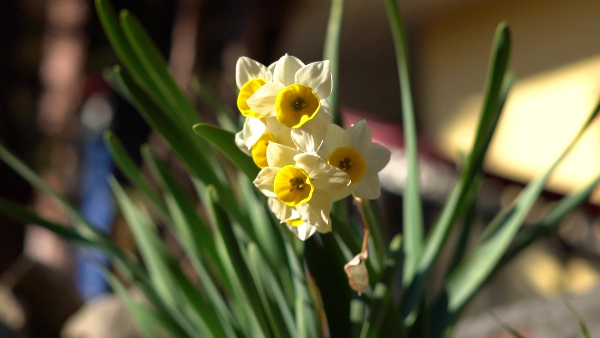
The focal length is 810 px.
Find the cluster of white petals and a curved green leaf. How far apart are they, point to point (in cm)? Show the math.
Cluster of white petals: pixel (303, 142), depth ≈ 36.8 cm
Curved green leaf: pixel (228, 147), depth ≈ 39.6 cm
Gap in the image plane ≈ 3.7 cm
Depth gap = 39.6 − 36.8 = 2.8 cm
Distance = √(gap in the image plane² + depth gap²) = √(3.7² + 2.8²) = 4.6 cm
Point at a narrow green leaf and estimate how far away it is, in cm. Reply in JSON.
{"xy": [469, 169], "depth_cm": 48.2}
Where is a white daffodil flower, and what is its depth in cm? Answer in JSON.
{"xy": [299, 186], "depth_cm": 36.7}
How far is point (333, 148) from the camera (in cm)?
38.1
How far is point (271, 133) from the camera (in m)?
0.381
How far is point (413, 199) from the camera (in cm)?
51.5
